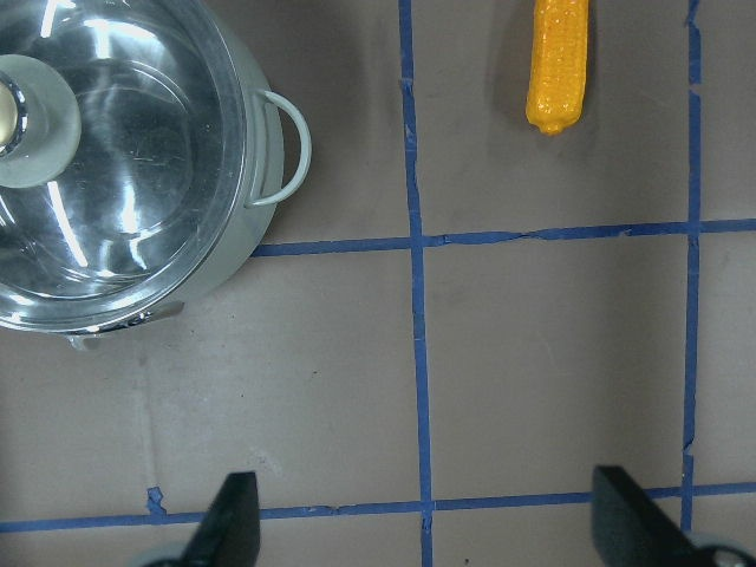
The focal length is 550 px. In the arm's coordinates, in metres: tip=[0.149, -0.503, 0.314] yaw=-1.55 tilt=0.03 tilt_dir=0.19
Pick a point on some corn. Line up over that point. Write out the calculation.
Corn: at (560, 30)
Where the gripper would land: (398, 329)
Gap right in the picture ≈ 0.124 m
Gap up in the picture ≈ 0.231 m
Picture right, in the arm's axes = (cos(yaw), sin(yaw)) = (cos(-1.55), sin(-1.55)) = (0.021, -1.000)
Picture up, in the arm's axes = (-sin(yaw), cos(yaw)) = (1.000, 0.021)
Move = gap right × picture right + gap up × picture up = 0.124 × (0.021, -1.000) + 0.231 × (1.000, 0.021) = (0.234, -0.119) m
Target = tip + move = (0.149, -0.503) + (0.234, -0.119) = (0.383, -0.622) m
Distance to move = √(0.234² + (-0.119)²) = 0.263 m
Lined up already (within 0.02 m)? 0.263 ≥ 0.02, so no
